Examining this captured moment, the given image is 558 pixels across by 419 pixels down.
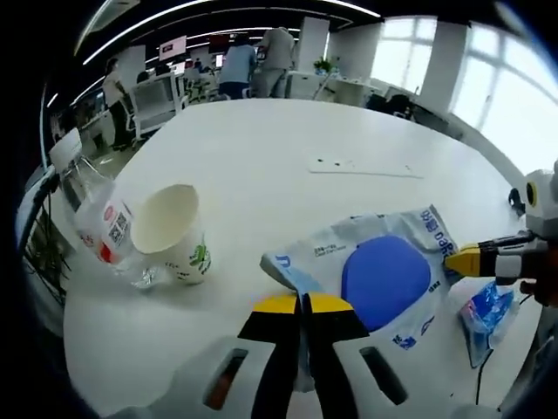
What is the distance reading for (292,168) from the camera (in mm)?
321

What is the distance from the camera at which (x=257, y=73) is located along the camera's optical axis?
5.832 ft

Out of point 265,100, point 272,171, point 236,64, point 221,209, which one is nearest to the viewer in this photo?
point 221,209

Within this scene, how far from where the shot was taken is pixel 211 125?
0.452m

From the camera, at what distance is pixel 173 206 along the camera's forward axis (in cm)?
13.7

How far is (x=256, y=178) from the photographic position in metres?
0.292

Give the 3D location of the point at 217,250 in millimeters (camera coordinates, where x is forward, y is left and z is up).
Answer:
(198, 91, -40)

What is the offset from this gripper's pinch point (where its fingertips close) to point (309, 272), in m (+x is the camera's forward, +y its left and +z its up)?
(0.008, -0.012, 0.009)

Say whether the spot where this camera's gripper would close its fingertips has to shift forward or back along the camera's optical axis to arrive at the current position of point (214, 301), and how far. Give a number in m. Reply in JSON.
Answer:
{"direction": "forward", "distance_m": 0.033}

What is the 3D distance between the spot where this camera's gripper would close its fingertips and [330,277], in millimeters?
31

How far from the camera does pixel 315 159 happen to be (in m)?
0.350

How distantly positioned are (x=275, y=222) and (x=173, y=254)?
0.139m

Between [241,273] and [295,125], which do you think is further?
[295,125]

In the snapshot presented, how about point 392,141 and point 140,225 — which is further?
point 392,141

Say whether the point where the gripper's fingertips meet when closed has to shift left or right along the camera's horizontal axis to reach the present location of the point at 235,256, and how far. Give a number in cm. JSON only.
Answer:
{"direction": "left", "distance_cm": 6.5}

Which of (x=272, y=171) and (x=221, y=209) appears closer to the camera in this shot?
(x=221, y=209)

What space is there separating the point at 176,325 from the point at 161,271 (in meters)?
0.067

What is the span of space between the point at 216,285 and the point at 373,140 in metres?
0.514

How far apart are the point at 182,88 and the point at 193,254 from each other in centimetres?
419.8

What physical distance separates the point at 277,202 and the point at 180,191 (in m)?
0.140

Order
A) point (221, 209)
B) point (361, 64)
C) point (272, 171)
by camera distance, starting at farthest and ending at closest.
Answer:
point (361, 64)
point (272, 171)
point (221, 209)

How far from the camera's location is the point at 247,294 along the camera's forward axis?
16.8cm

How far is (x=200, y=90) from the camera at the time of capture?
10.396ft

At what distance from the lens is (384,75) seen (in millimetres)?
2697

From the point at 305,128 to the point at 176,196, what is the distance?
0.408 meters

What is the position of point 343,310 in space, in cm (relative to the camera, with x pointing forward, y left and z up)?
(8.6, -2.4, -4.9)

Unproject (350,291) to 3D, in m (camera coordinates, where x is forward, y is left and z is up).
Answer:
(0.128, -0.041, -0.058)
